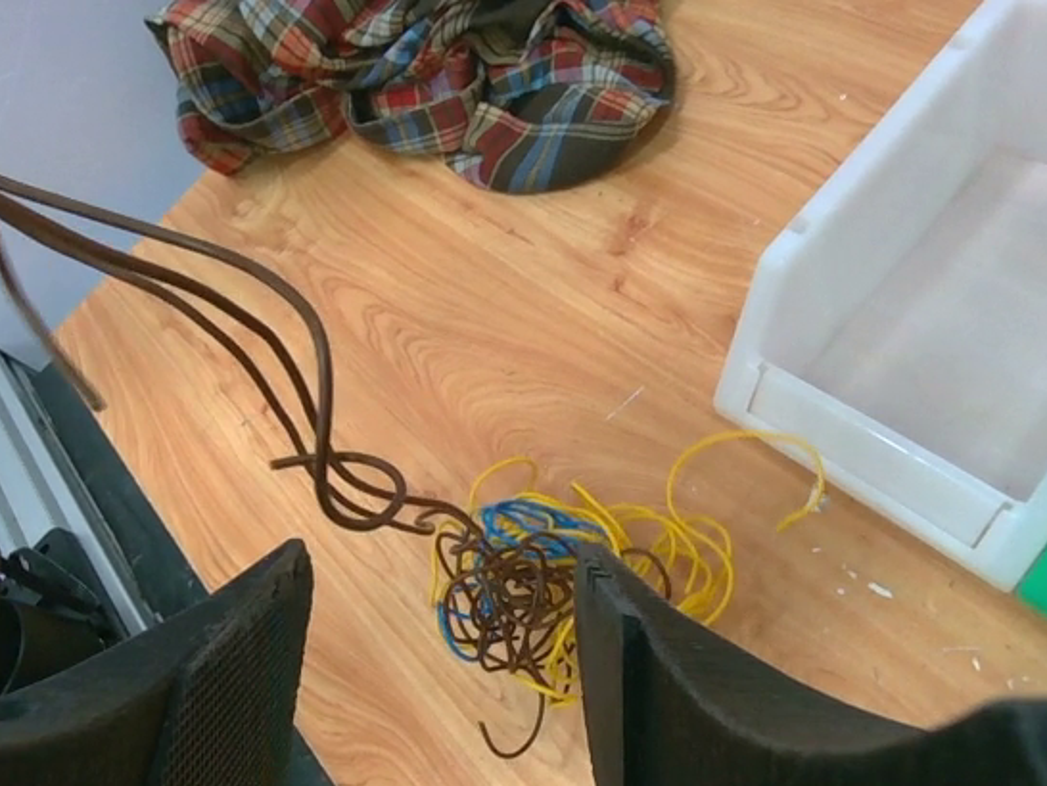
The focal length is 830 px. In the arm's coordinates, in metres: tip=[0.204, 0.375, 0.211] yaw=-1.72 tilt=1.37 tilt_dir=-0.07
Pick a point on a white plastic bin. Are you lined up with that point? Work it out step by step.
White plastic bin: pixel (1046, 225)
Where the gripper would land if lowered straight down: (671, 735)
Gap right in the picture ≈ 0.173 m
Gap up in the picture ≈ 0.183 m
Picture right, in the arm's axes = (cos(yaw), sin(yaw)) = (cos(-1.72), sin(-1.72)) = (-0.149, -0.989)
Picture up, in the arm's axes = (-sin(yaw), cos(yaw)) = (0.989, -0.149)
Move = gap right · picture right + gap up · picture up = 0.173 · (-0.149, -0.989) + 0.183 · (0.989, -0.149) = (0.155, -0.198) m
Target = tip + move = (0.204, 0.375) + (0.155, -0.198) = (0.359, 0.177) m
Length of the move = √(0.155² + (-0.198)²) = 0.251 m
Lined up (within 0.02 m)? 0.251 ≥ 0.02, so no
